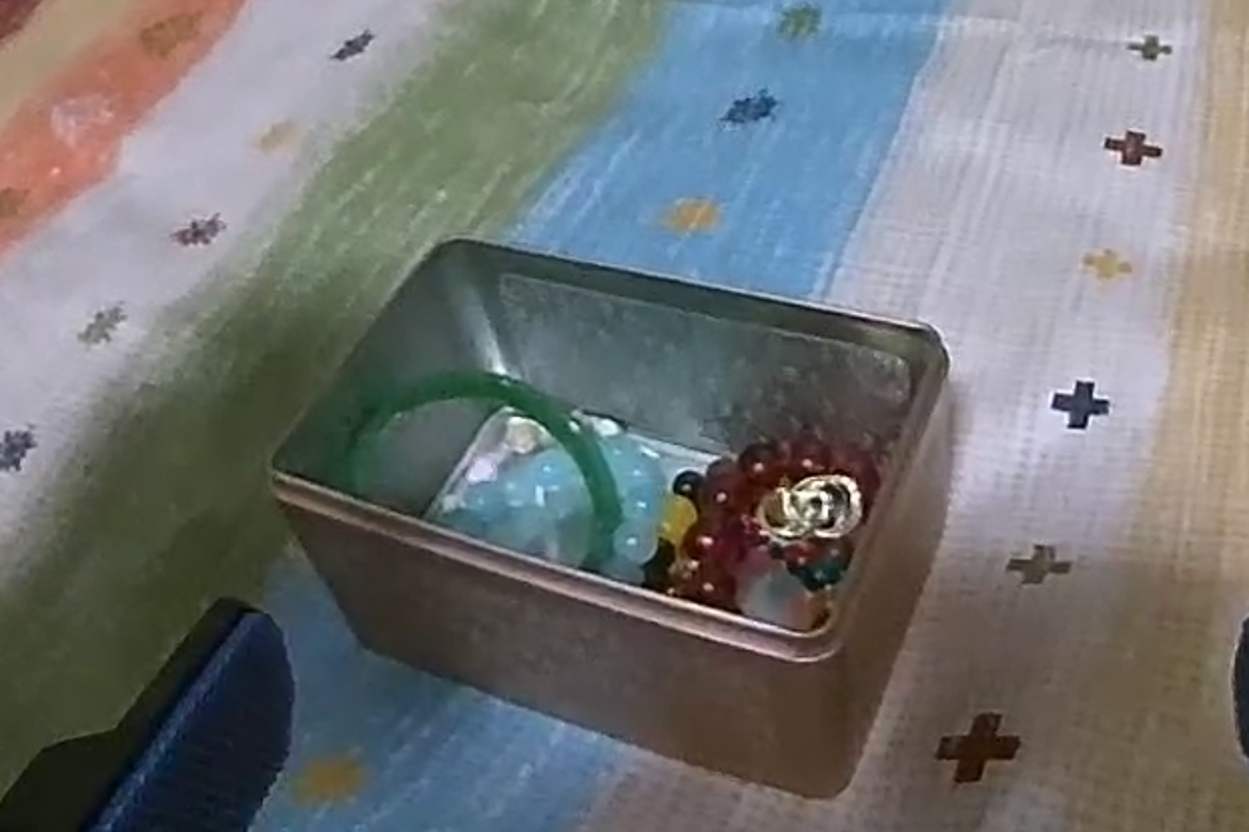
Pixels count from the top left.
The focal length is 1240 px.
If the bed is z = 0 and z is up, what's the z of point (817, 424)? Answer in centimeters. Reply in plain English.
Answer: Measured up from the bed, point (817, 424) is at 2.2 centimeters.
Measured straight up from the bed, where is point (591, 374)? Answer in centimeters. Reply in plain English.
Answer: Relative to the bed, the height of point (591, 374) is 2.2 centimeters.
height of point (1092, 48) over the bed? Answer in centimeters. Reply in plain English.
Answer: Measured up from the bed, point (1092, 48) is at 0.0 centimeters.
